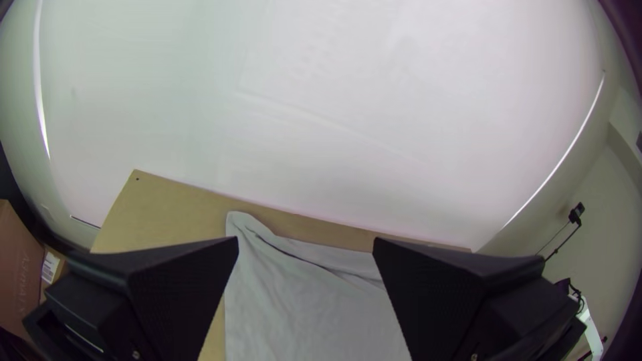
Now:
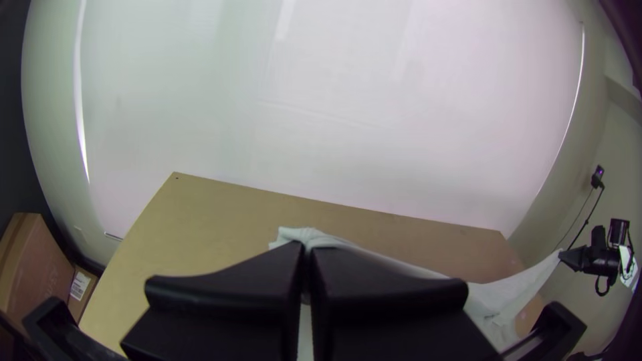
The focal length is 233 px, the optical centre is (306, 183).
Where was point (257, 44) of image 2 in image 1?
[237, 33]
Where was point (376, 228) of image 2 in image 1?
[347, 247]
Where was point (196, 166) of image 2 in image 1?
[159, 166]
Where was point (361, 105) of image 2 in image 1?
[354, 121]
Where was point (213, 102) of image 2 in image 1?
[178, 99]
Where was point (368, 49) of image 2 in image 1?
[377, 58]
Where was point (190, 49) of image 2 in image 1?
[153, 33]
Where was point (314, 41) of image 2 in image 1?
[312, 37]
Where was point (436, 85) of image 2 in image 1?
[443, 110]
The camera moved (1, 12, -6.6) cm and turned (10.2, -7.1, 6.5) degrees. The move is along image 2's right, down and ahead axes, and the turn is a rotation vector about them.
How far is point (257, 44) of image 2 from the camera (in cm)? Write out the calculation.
Match in image 1: (237, 33)
Lens distortion: too large to triangulate
Depth ≈ 40.7 cm
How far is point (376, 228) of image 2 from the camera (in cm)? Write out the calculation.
Match in image 1: (347, 247)
Lens distortion: small
Corrected for the turn = (347, 247) rotated by (-10.2, 7.1, -6.5) degrees = (392, 290)
Shift in y = 290 - 228 = 62 px
Pixels from centre = 290 - 183 = 107 px
Depth = (focal length × move down - pixels from centre × move ahead) / shift = (233 × 12 - 107 × (-6.6)) / 62 = (2796 - (-706.2)) / 62 = 3502.2 / 62 = 56.5 cm
